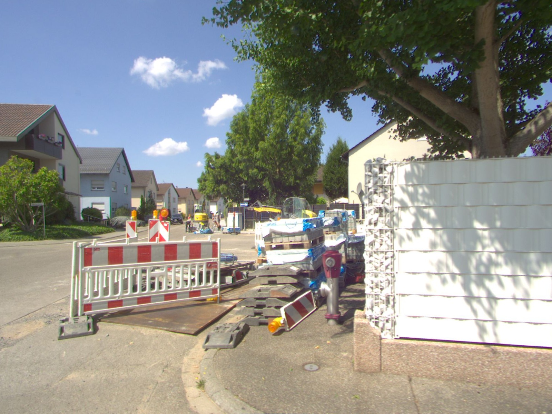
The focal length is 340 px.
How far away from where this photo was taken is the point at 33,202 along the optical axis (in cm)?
2048

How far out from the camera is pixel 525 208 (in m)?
3.01

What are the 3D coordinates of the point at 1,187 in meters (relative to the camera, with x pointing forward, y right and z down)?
(19.37, -15.77, -1.10)

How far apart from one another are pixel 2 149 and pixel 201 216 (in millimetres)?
17470

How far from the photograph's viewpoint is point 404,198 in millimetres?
3234

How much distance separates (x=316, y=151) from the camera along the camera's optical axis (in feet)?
99.8

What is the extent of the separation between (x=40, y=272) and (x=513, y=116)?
10.4 metres

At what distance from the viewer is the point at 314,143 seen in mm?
29670

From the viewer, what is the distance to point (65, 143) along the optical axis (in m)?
32.0

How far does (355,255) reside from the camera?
1013cm

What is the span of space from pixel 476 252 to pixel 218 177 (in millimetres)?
31553

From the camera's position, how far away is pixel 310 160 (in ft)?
99.5

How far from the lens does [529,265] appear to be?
118 inches

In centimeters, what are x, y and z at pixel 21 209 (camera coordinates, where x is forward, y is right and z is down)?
(2100, -1586, 14)

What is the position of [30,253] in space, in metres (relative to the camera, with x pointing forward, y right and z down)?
(12.04, -8.80, 1.60)

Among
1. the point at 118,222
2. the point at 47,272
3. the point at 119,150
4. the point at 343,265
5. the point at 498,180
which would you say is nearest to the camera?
the point at 498,180

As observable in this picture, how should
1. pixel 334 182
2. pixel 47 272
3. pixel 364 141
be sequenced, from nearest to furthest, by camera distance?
pixel 47 272 → pixel 364 141 → pixel 334 182

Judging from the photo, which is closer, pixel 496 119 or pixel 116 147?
pixel 496 119

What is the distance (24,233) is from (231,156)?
1717cm

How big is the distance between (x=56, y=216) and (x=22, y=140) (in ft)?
19.5

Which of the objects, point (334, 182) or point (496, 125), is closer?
point (496, 125)

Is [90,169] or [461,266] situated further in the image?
[90,169]

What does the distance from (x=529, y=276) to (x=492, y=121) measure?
5.01ft
